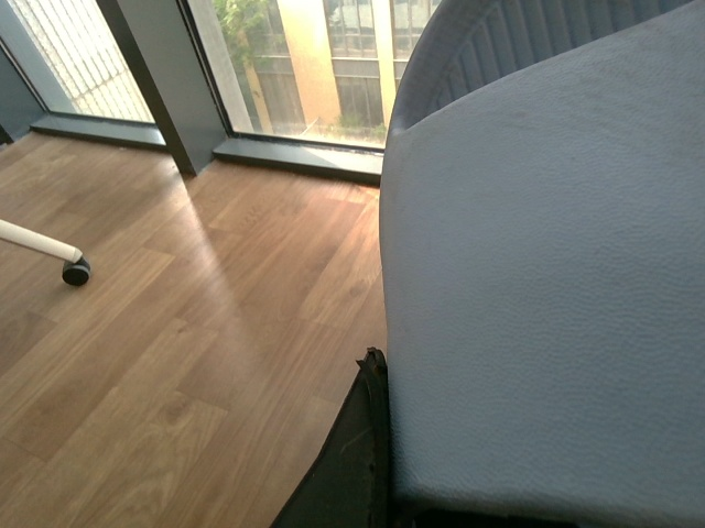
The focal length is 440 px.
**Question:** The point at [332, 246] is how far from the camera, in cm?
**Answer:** The depth is 89.4 cm.

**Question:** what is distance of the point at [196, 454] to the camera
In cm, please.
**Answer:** The camera is 61.7 cm from the point at [196, 454].

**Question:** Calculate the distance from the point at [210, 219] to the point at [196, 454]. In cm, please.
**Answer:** Just about 57.3 cm.

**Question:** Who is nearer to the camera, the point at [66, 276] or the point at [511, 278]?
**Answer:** Looks like the point at [511, 278].

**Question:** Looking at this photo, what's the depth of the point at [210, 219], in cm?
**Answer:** Somewhere near 103.1 cm.

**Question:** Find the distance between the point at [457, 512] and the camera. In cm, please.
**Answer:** Close to 6.3 cm.

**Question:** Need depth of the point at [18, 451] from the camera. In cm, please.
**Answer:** Approximately 66.6 cm.

